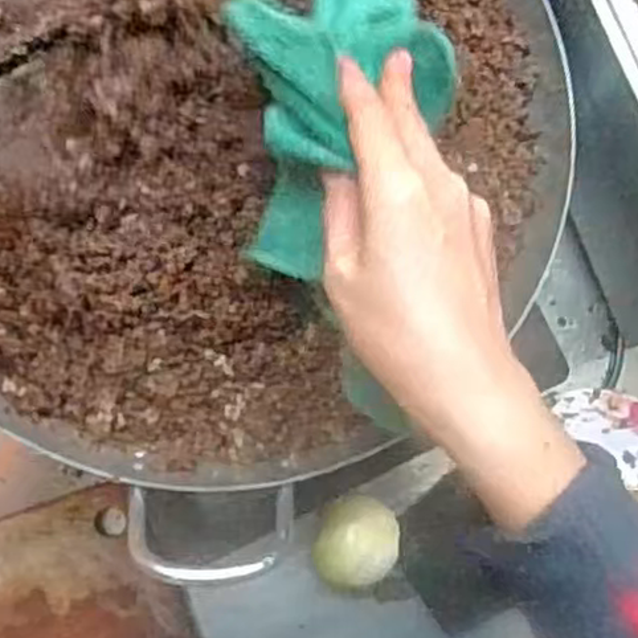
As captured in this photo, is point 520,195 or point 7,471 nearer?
point 520,195

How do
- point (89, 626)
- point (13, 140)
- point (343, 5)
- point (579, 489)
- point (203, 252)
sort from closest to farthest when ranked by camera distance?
point (579, 489) < point (343, 5) < point (203, 252) < point (13, 140) < point (89, 626)

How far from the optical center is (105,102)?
0.405 meters

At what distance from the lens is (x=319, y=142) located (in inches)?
13.85

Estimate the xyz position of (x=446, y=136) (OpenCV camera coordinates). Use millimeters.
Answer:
(65, -91, 449)

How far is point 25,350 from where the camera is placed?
0.469 m

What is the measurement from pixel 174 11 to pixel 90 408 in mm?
205

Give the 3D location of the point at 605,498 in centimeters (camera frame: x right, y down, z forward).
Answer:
(10.7, 6.7, 32.3)

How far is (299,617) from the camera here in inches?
23.56

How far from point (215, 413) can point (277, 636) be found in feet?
0.685

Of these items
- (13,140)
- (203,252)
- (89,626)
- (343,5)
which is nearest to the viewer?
(343,5)

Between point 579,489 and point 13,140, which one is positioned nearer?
point 579,489

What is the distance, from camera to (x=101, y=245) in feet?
1.420

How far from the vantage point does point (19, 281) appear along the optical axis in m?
0.463

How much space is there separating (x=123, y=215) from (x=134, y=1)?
0.100 meters

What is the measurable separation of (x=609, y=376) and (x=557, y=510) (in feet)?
1.099

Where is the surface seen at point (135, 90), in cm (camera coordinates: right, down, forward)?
(-7.8, -9.8, 39.9)

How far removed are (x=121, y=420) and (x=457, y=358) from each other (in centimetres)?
22.9

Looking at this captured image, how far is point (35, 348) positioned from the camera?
18.38 inches

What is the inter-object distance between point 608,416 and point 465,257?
0.318 metres

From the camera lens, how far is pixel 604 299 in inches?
24.67

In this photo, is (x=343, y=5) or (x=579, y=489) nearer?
(x=579, y=489)

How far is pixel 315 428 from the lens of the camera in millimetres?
478
